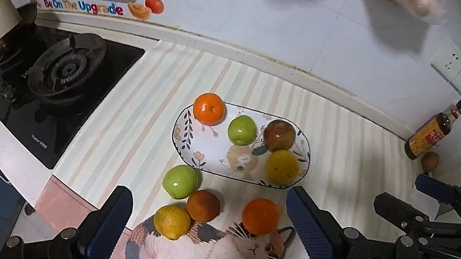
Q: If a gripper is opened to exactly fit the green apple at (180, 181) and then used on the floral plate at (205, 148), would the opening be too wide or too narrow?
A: too narrow
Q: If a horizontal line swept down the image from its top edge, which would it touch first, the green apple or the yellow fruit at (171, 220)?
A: the green apple
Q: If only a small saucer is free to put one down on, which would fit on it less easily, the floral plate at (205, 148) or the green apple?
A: the floral plate
